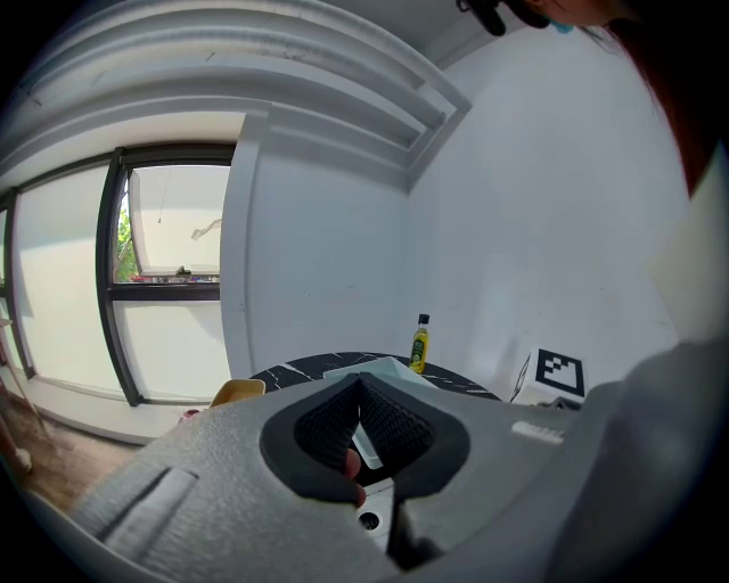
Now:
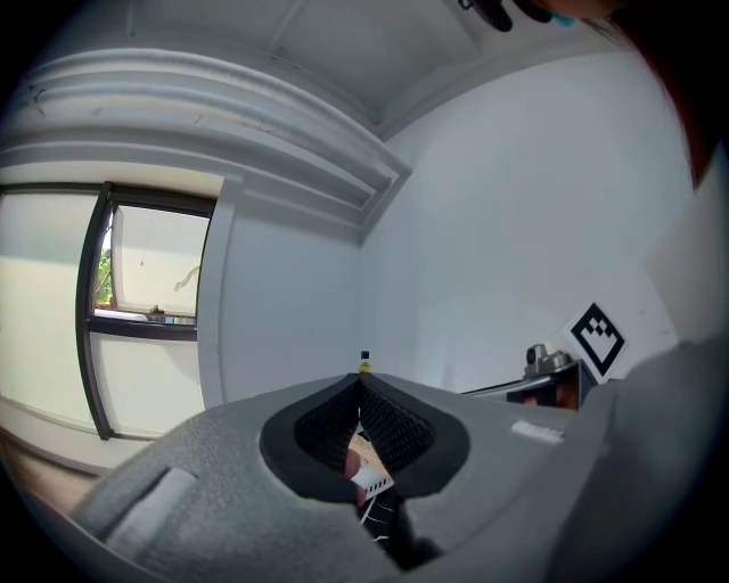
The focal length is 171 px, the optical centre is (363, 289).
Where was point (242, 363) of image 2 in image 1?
[271, 324]
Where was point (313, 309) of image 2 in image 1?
[354, 263]
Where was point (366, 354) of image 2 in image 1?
[425, 318]
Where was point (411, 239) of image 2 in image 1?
[476, 183]
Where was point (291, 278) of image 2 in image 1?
[328, 226]
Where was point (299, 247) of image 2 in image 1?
[337, 190]
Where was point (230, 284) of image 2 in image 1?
[257, 232]
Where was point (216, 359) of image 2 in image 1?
[243, 319]
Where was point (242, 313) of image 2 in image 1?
[271, 267]
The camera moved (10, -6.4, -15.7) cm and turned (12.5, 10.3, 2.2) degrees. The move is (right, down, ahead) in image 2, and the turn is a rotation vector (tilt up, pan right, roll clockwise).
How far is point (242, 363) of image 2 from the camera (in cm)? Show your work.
Match in image 1: (271, 324)
Lens distortion: too large to triangulate
Depth by eye ≈ 79.5 cm
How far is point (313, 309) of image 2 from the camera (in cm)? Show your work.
Match in image 1: (354, 263)
Lens distortion: small
Without the rotation = (354, 263) rotated by (-12.5, -10.3, -2.2) degrees = (322, 301)
Disparity in x = 322 − 313 = 9 px, too small to triangulate
Depth by eye ≈ 109.6 cm
